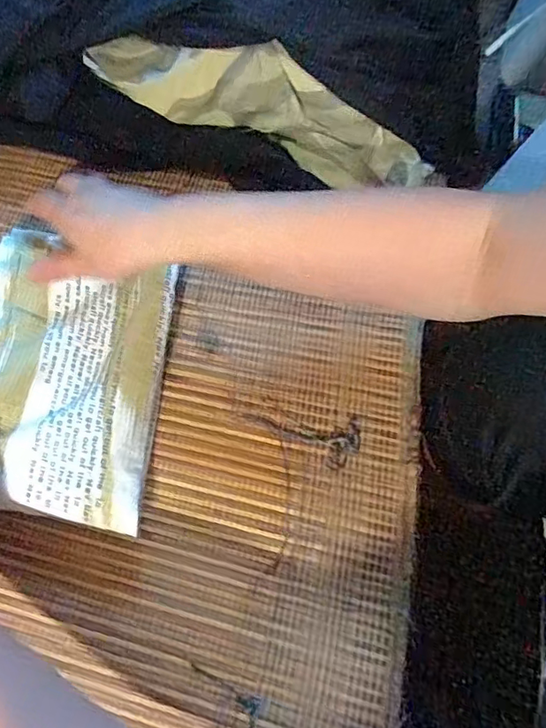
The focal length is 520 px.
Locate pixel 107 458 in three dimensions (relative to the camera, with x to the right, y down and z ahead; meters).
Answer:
(-0.115, 0.063, 0.340)

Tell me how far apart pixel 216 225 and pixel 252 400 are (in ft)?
0.461

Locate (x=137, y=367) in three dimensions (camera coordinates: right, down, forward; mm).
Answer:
(-101, 2, 364)

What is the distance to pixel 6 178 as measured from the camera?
0.430 m

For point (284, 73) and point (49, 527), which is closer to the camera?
point (49, 527)

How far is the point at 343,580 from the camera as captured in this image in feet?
1.229

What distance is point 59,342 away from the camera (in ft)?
1.149

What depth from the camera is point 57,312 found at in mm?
365

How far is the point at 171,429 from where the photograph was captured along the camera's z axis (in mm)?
391

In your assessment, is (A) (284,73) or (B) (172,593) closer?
(B) (172,593)

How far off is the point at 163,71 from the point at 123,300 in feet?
0.665

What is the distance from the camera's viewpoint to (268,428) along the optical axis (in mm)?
400

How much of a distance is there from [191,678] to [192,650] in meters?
0.015

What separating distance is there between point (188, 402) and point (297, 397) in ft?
0.268

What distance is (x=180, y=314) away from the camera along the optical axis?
1.378ft

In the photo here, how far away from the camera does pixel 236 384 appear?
40.6 centimetres

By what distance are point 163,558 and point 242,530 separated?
0.059m

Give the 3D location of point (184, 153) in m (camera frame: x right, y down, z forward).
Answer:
(-0.083, -0.191, 0.447)

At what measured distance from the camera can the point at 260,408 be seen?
1.323 feet

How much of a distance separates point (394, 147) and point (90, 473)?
13.45 inches
